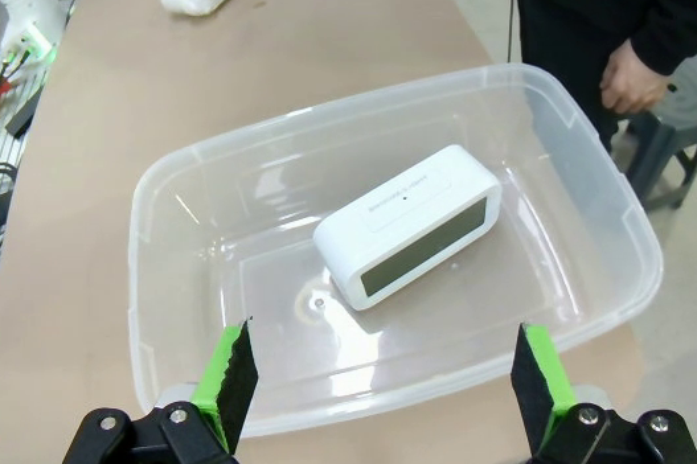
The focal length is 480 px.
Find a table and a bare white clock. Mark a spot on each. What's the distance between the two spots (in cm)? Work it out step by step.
Table: pixel (134, 70), depth ≈ 57.7 cm
Bare white clock: pixel (408, 225), depth ≈ 31.9 cm
Gap in the image plane ≈ 38.2 cm
Depth gap = 57.7 - 31.9 = 25.8 cm
Straight-line distance = √(gap in the image plane² + depth gap²) = √(38.2² + 25.8²) = 46.1 cm
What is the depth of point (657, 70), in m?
0.51
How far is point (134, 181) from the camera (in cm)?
47.0
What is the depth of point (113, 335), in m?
0.38
